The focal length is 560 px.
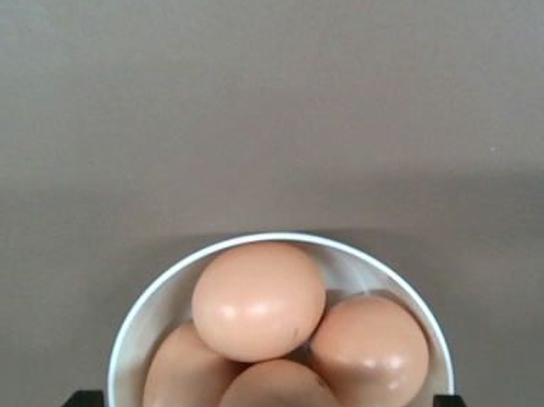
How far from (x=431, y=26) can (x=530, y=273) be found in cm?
10.9

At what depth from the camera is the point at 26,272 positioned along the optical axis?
0.24 meters

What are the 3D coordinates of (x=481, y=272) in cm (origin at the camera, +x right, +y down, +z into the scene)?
(8.7, 2.9, 22.6)

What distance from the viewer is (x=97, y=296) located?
0.24 m

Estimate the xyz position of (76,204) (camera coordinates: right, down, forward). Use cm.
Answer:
(-7.8, 0.1, 23.0)

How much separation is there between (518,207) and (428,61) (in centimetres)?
7.0

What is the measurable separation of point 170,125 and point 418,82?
0.321ft

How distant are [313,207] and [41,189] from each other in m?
0.11

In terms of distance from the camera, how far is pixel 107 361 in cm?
24.4

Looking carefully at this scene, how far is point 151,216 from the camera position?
22.9 centimetres

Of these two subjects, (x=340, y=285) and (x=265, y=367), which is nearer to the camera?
(x=265, y=367)

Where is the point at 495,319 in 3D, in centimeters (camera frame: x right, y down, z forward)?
(9.5, 5.0, 23.0)

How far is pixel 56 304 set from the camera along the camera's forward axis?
23.9 cm

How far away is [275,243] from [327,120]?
5.5 centimetres

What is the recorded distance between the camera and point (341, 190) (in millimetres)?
223

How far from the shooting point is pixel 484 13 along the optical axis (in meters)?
0.21

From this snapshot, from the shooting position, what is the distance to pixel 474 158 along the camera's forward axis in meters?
0.22

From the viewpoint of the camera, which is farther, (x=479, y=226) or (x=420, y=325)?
(x=479, y=226)

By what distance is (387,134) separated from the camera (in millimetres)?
217

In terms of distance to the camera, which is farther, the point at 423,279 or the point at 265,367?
the point at 423,279

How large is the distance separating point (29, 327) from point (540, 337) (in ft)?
0.71
